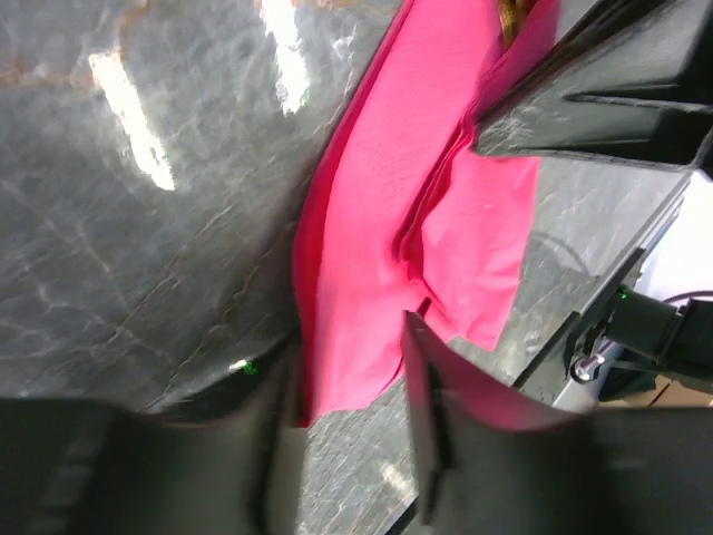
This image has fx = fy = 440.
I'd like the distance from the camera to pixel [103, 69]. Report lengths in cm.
8.4 cm.
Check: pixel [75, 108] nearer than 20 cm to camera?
Yes.
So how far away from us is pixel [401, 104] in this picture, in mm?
141 mm.
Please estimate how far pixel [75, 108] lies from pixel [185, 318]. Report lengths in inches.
2.2 in.
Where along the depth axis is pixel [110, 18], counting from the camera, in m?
0.082 m.
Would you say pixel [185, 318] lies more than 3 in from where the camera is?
Yes.
